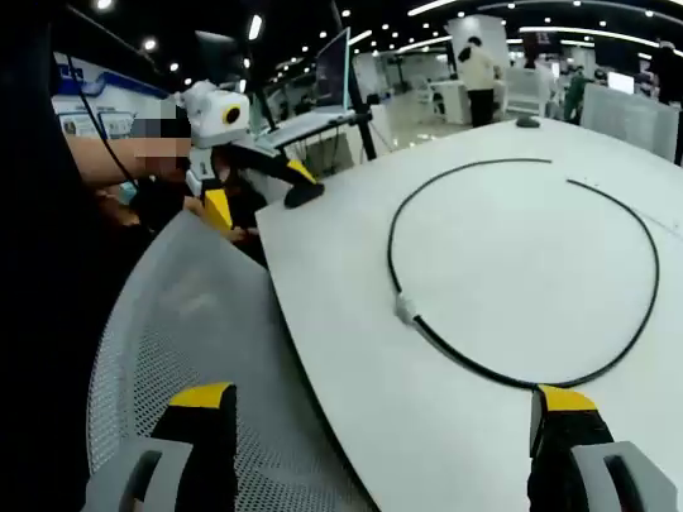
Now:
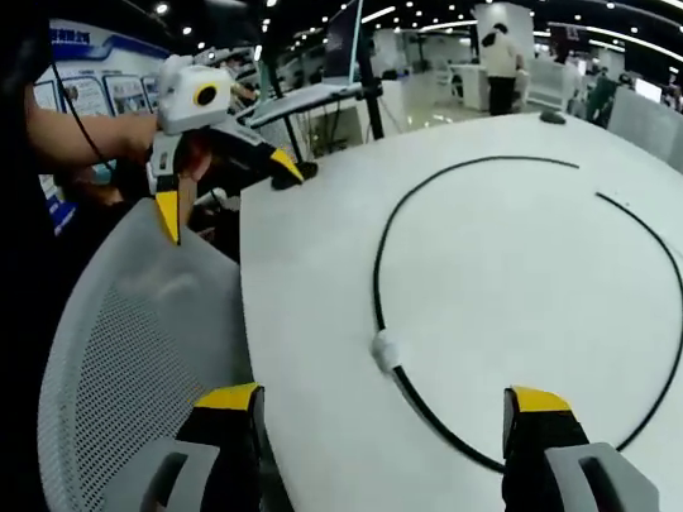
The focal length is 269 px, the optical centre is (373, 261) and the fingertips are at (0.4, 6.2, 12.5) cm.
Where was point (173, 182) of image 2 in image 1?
[217, 183]
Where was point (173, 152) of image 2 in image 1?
[209, 161]
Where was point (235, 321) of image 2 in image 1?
[272, 320]
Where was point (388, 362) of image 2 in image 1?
[409, 313]
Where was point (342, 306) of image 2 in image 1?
[364, 285]
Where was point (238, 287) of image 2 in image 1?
[270, 289]
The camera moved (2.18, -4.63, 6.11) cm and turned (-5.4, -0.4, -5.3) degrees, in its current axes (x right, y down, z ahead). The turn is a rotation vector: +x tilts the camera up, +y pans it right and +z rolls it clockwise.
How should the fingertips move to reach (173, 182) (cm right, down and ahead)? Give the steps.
Match in image 1: (217, 183)
Lens distortion: too large to triangulate
Estimated depth: about 18.2 cm
Right of the camera: about -17.7 cm
Down from the camera: about -7.0 cm
Offset = (right, down, depth) - fingertips = (-17.7, -7.0, 18.2) - (0.4, 6.2, 12.5) = (-18.1, -13.2, 5.7) cm
If I closed now, would that point be between the fingertips? no
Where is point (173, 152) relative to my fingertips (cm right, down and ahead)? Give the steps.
Match in image 1: (209, 161)
Lens distortion: too large to triangulate
Estimated depth: about 18.9 cm
Right of the camera: about -19.2 cm
Down from the camera: about -10.5 cm
Offset = (right, down, depth) - fingertips = (-19.2, -10.5, 18.9) - (0.4, 6.2, 12.5) = (-19.6, -16.7, 6.4) cm
If I closed now, would that point be between the fingertips? no
